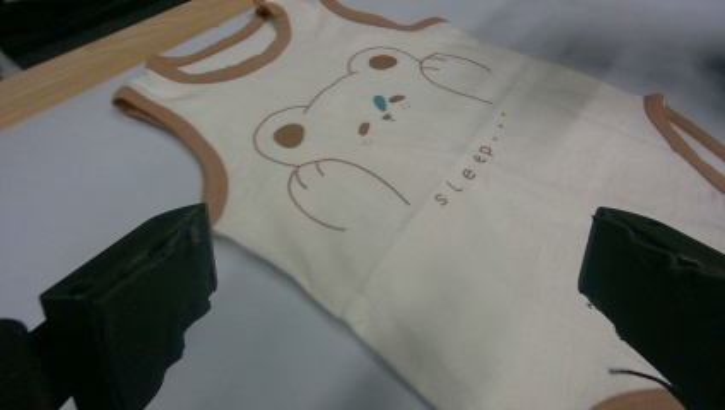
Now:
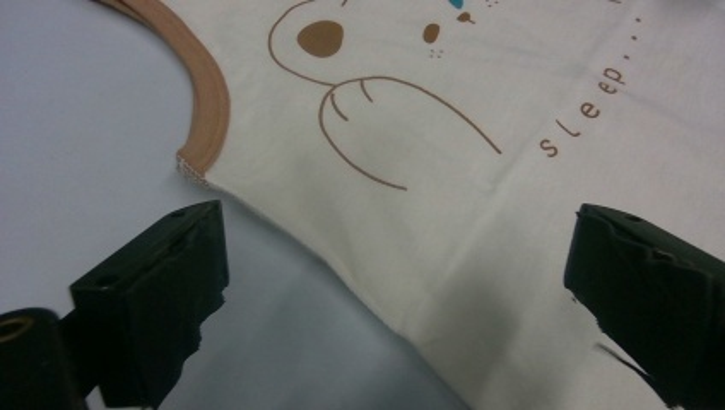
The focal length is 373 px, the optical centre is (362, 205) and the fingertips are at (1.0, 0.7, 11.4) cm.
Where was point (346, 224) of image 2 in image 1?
[306, 254]
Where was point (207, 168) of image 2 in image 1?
[214, 222]
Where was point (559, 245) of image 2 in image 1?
[446, 261]
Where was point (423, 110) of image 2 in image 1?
[357, 179]
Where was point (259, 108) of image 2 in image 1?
[247, 183]
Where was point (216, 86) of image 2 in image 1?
[218, 170]
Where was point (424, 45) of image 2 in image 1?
[359, 137]
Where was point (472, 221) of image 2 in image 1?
[388, 248]
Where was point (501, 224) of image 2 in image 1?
[407, 250]
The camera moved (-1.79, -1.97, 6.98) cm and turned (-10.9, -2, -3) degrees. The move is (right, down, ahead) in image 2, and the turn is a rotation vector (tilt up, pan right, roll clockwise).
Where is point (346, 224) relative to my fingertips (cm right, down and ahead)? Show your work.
Match in image 1: (306, 254)
Lens distortion: small
With the camera's turn undone = (306, 254) rotated by (10.9, 2, 3) degrees = (319, 180)
Parallax in y = 180 - 224 = -44 px
Pixels from centre = 180 - 205 = -25 px
Depth = (focal length · move down - pixels from centre · move ahead) / parallax = (373 · (-1.97) - (-25) · 6.98) / (-44) = (-734.81 - (-174.5)) / (-44) = -560.31 / (-44) = 12.7 cm
Right of the camera = (x - centre x) · depth / focal length = (346 - 362) · 12.7 / 373 = -0.5 cm
Down from the camera = (y - centre y) · depth / focal length = (224 - 205) · 12.7 / 373 = 0.6 cm
From the fingertips = (right, down, depth) - fingertips = (-0.5, 0.6, 12.7) - (1.0, 0.7, 11.4) = (-1.5, -0.1, 1.3) cm
Between the fingers? maybe
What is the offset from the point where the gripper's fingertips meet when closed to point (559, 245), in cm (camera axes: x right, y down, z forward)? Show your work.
Match in image 1: (446, 261)
Lens distortion: small
With the camera's turn undone = (446, 261) rotated by (10.9, 2, 3) degrees = (458, 194)
Parallax in x = 458 - 559 = -101 px
Pixels from centre = 458 - 362 = 96 px
Depth = (focal length · move right - pixels from centre · move ahead) / parallax = (373 · (-1.79) - 96 · 6.98) / (-101) = (-667.67 - 670.08) / (-101) = -1337.75 / (-101) = 13.2 cm
Right of the camera = (x - centre x) · depth / focal length = (559 - 362) · 13.2 / 373 = 7.0 cm
Down from the camera = (y - centre y) · depth / focal length = (245 - 205) · 13.2 / 373 = 1.4 cm
From the fingertips = (right, down, depth) - fingertips = (7.0, 1.4, 13.2) - (1.0, 0.7, 11.4) = (6.0, 0.7, 1.8) cm
Between the fingers? no
